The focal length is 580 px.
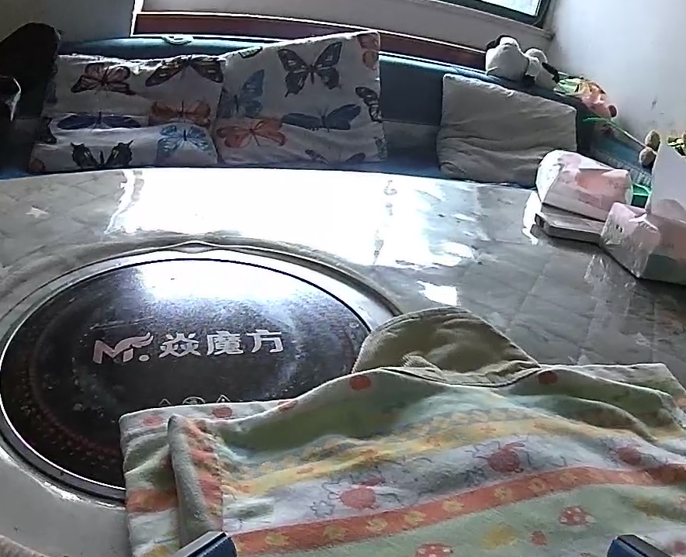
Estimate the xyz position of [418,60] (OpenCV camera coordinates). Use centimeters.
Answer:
(27.0, -87.6, 217.3)

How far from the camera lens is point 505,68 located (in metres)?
2.25

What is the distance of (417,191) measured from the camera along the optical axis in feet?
2.14

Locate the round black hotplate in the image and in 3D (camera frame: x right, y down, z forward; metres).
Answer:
(171,358), at (-0.098, 0.042, 0.315)

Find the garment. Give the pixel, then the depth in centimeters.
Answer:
(419, 497), 21.4 centimeters

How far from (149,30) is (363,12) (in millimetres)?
1045

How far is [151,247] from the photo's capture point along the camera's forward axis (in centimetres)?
43.5

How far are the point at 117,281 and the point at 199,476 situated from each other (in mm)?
218

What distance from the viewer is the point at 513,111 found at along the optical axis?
2.11 metres

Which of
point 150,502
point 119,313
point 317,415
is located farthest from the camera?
point 119,313

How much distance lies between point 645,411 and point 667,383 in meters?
0.05

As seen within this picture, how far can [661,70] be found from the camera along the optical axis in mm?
2138

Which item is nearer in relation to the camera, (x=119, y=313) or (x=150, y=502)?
(x=150, y=502)

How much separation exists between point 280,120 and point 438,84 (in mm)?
638

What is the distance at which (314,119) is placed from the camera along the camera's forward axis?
1936 millimetres

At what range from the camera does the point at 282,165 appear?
1.81 m

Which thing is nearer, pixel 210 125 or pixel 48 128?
pixel 48 128

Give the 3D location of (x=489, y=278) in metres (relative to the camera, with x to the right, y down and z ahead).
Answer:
(0.120, -0.002, 0.468)

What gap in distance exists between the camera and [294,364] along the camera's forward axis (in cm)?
32.6
